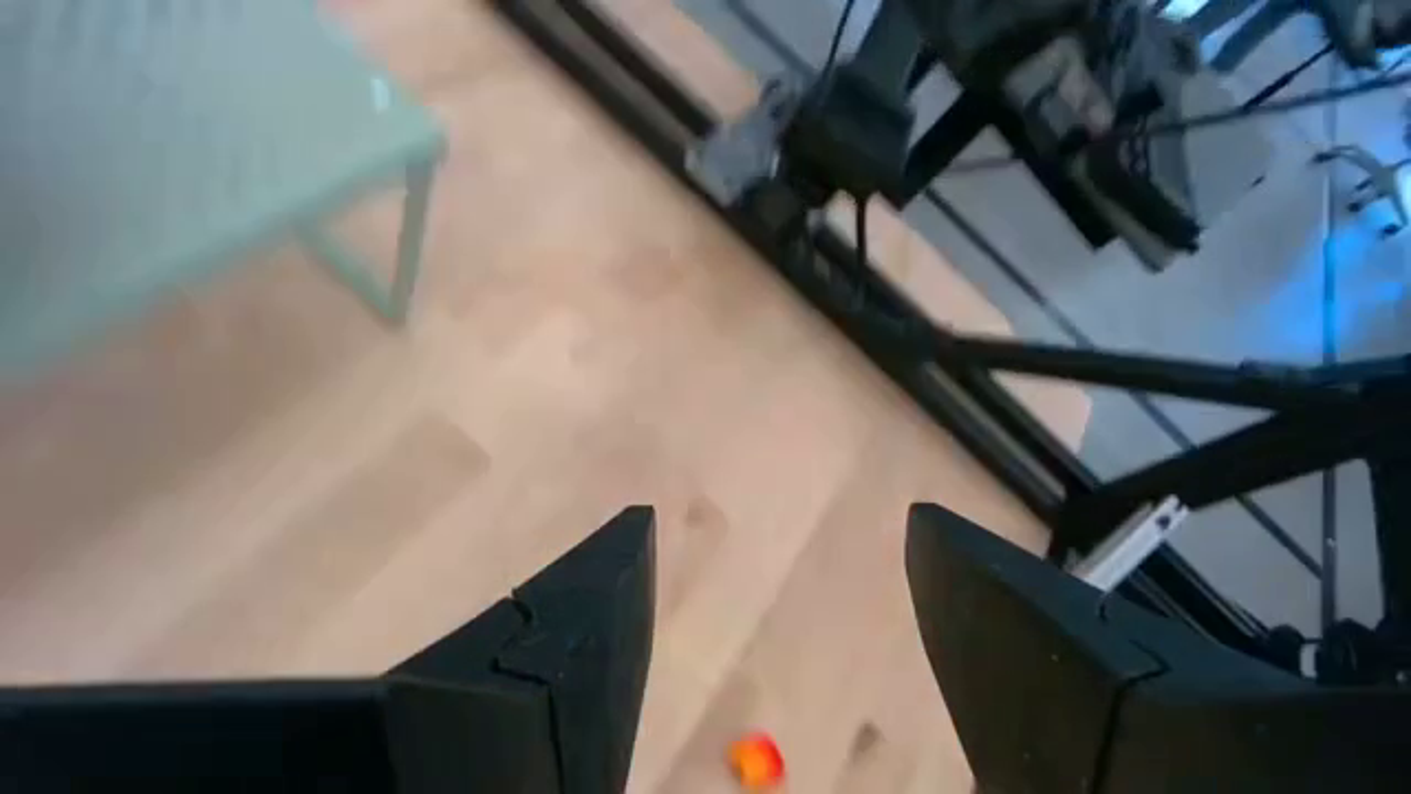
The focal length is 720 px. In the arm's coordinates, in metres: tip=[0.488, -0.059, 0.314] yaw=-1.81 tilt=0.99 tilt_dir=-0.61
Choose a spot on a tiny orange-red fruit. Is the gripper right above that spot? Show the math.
Tiny orange-red fruit: pixel (759, 759)
Where the gripper would land: (422, 735)
Error right in the picture ≈ 0.172 m
Error up in the picture ≈ -0.004 m
Picture right, in the arm's axes = (cos(yaw), sin(yaw)) = (cos(-1.81), sin(-1.81)) = (-0.237, -0.972)
Picture up, in the arm's axes = (-sin(yaw), cos(yaw)) = (0.972, -0.237)
Move = error right * picture right + error up * picture up = 0.172 * (-0.237, -0.972) + (-0.004) * (0.972, -0.237) = (-0.045, -0.166) m
New position = tip + move = (0.488, -0.059) + (-0.045, -0.166) = (0.443, -0.225) m
Distance to move = sqrt((-0.045)^2 + (-0.166)^2) = 0.172 m
Lined up (within 0.02 m)? 0.172 >= 0.02, so no
